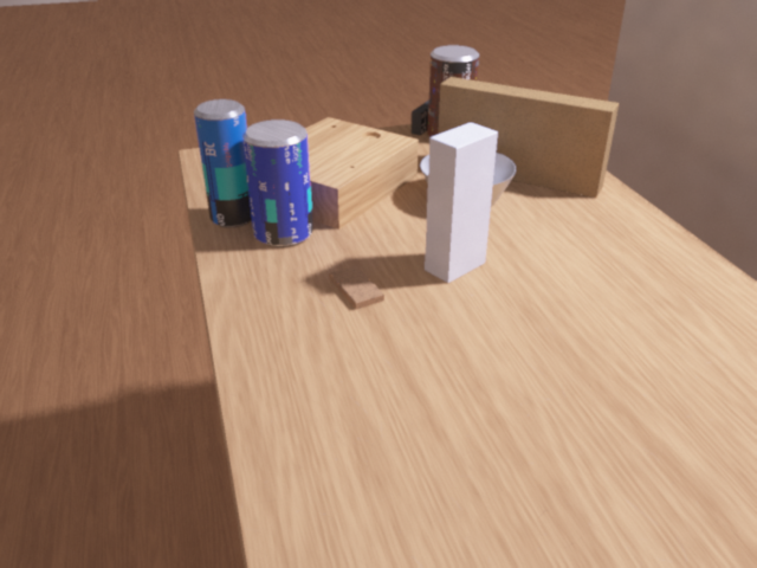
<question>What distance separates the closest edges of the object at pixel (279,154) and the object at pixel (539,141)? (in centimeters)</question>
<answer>22.9 cm.</answer>
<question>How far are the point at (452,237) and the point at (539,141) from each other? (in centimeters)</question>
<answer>25.6 cm.</answer>
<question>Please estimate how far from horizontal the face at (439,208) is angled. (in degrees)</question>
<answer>90 degrees.</answer>
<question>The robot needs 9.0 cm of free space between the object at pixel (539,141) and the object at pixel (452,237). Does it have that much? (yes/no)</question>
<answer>Yes.</answer>
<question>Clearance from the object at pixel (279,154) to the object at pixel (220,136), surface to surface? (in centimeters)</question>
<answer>1.3 cm.</answer>
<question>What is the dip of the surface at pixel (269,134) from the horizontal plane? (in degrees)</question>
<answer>0 degrees.</answer>
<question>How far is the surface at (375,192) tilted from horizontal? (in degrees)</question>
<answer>90 degrees.</answer>
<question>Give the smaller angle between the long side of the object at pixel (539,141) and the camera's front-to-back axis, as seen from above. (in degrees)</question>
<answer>62 degrees.</answer>
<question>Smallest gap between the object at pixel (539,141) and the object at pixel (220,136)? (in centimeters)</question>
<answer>26.2 cm.</answer>
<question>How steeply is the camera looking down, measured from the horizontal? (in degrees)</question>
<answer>34 degrees.</answer>
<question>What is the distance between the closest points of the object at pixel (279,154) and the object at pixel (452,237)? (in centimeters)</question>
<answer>13.9 cm.</answer>
